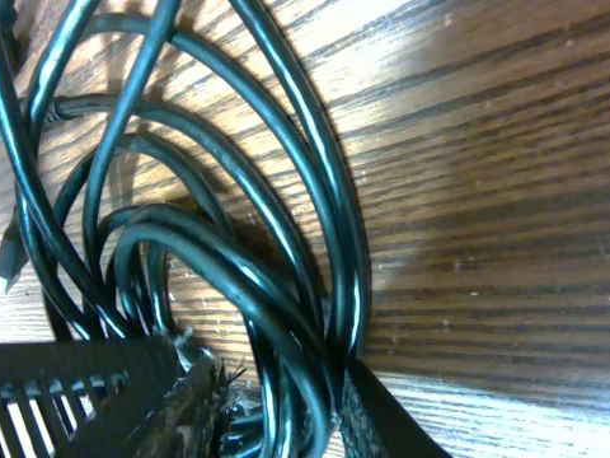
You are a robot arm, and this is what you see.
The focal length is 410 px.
Prompt: how far away is the spot at pixel x=378, y=388 from the camera in this shot
a: 0.077 m
b: 0.134 m
c: 0.044 m
Response: a

Prompt: What is the distance between the camera and the spot at pixel x=111, y=235?
a: 0.134 m
b: 0.031 m
c: 0.064 m
Response: a

Prompt: What's the straight distance from the spot at pixel x=370, y=48 over to the spot at pixel x=403, y=211?
a: 0.052 m
b: 0.030 m
c: 0.091 m
Response: b

Prompt: depth of the spot at pixel x=512, y=346
a: 0.079 m
b: 0.050 m
Response: a

Prompt: Give an estimate of the distance between the spot at pixel x=357, y=90 and the spot at pixel x=524, y=180.
a: 0.031 m
b: 0.062 m
c: 0.251 m
d: 0.125 m
Response: a

Prompt: Estimate the distance between the camera and the spot at pixel x=403, y=211.
a: 0.278 m
b: 0.120 m
c: 0.079 m
d: 0.183 m
Response: c

Prompt: Estimate, in the real 3D scene, the distance from the spot at pixel x=378, y=388 to the spot at pixel x=512, y=346.
a: 0.009 m
b: 0.016 m
c: 0.045 m
d: 0.027 m
Response: d

